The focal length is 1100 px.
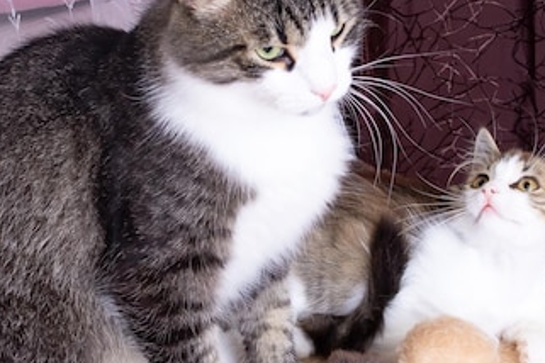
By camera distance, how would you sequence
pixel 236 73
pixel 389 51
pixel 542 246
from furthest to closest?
pixel 389 51, pixel 542 246, pixel 236 73

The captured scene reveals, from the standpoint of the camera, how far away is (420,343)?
1.19 m

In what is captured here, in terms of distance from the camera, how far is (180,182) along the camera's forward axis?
112 centimetres

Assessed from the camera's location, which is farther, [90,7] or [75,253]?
[90,7]

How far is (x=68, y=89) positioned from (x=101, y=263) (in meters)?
0.20

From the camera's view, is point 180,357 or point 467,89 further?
point 467,89

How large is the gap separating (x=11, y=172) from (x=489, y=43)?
82 cm

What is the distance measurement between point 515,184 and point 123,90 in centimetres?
48

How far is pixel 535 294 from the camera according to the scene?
52.6 inches

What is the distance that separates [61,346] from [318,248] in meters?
0.37

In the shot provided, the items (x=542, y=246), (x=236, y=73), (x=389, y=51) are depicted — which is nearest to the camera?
(x=236, y=73)

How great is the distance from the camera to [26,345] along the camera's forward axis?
3.89ft

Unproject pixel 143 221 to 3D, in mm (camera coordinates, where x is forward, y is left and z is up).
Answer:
(1127, 130, -40)

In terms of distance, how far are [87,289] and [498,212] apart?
479mm

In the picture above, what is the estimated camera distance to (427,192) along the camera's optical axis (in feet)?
4.84

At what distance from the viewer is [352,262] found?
4.63ft

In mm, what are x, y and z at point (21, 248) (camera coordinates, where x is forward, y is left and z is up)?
(1185, 264, -71)

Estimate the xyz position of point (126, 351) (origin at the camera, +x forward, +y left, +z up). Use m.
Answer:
(1.23, 0.16, -0.19)

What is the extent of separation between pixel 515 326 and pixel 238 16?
534 millimetres

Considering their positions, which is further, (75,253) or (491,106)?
(491,106)

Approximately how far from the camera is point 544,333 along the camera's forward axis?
1.31 m

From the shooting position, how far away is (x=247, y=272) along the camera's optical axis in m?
1.21

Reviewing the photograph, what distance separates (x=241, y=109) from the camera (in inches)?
44.3
